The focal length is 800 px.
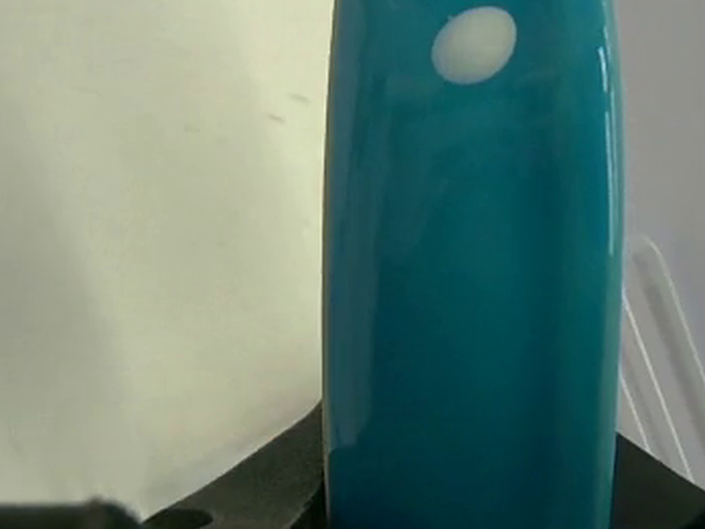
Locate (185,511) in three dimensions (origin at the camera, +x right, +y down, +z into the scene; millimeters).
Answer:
(-16, 24, 80)

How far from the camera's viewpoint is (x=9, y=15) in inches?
17.77

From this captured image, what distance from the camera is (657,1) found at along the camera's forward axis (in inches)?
21.00

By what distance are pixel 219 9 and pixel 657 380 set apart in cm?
43.3

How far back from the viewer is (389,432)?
7.3 centimetres

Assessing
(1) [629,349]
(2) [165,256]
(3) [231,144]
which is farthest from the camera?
(1) [629,349]

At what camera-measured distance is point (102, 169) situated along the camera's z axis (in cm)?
46.4

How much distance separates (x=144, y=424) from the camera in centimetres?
44.8

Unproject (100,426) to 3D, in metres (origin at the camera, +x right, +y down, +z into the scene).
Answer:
(-0.130, 0.084, 0.435)

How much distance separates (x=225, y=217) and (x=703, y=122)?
0.333 meters

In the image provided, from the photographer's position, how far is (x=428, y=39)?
7.0 centimetres

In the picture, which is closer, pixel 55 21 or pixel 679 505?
pixel 679 505

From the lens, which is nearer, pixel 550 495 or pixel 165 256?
pixel 550 495

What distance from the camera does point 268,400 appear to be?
49.5cm

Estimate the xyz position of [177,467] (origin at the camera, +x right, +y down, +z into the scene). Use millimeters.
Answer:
(-95, 111, 454)

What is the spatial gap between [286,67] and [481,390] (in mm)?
509

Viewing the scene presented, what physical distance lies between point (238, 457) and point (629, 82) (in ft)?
1.239

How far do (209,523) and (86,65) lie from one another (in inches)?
17.37

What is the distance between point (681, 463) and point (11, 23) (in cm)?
56.8

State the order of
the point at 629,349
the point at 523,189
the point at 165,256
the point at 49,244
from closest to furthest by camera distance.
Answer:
the point at 523,189, the point at 49,244, the point at 165,256, the point at 629,349

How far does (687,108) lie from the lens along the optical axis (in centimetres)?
54.0

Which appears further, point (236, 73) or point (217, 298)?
point (236, 73)

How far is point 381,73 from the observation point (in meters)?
0.072
